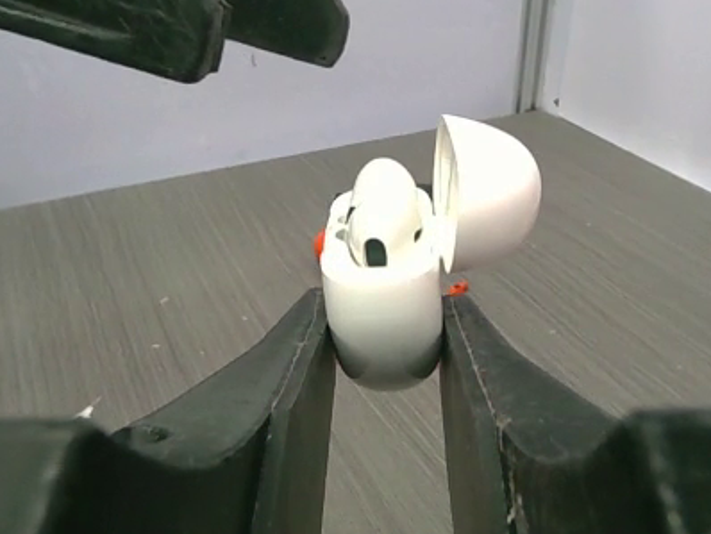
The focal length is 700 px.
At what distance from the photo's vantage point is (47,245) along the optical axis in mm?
620

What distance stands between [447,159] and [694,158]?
69.9 cm

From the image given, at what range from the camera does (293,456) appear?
8.9 cm

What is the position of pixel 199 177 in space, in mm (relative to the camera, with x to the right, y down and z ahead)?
(-161, -93, 735)

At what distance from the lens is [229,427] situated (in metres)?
0.079

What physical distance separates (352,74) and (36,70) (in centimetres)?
33.8

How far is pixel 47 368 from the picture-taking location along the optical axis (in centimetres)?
48.2

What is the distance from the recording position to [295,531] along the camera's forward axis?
93 mm

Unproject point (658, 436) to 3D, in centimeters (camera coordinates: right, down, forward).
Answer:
(1.5, 0.8, 3.4)

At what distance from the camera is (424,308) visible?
11.7 centimetres

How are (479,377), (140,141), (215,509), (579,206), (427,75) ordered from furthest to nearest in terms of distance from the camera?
1. (427,75)
2. (140,141)
3. (579,206)
4. (479,377)
5. (215,509)

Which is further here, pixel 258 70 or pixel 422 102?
pixel 422 102

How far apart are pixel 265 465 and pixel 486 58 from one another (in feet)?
2.910

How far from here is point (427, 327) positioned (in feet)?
0.393

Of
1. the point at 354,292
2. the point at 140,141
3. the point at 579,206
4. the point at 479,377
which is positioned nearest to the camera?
the point at 479,377

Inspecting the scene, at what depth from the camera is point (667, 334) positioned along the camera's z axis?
1.635 feet

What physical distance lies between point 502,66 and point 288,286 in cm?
51.1

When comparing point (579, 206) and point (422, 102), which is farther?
point (422, 102)

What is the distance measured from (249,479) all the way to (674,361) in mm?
471

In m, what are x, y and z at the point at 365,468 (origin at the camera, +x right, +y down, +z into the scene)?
(0.006, 0.113, 0.404)

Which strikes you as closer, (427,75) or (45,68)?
(45,68)

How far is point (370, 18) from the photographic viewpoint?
0.797 meters

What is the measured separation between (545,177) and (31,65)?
1.720 feet
